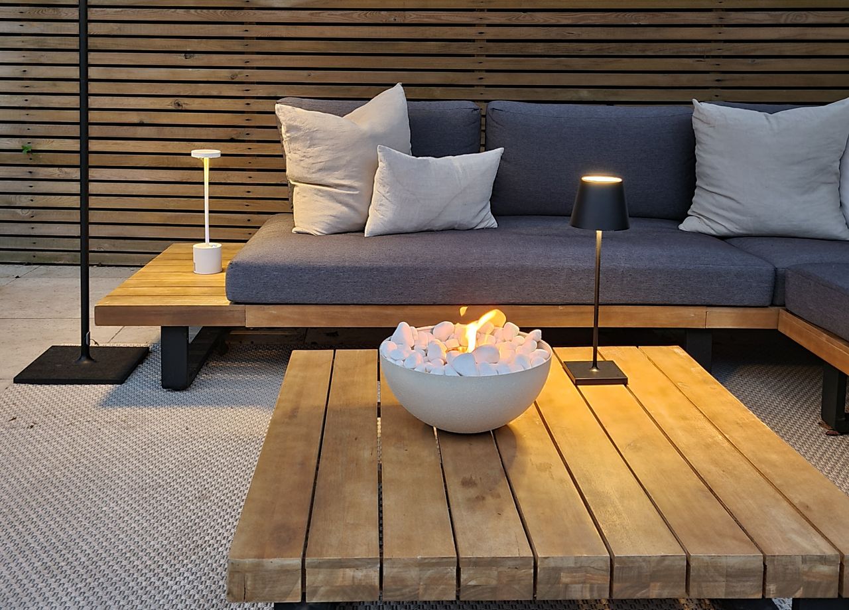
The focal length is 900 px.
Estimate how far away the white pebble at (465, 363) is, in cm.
163.4
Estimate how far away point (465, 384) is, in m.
1.666
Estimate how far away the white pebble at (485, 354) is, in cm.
166.0
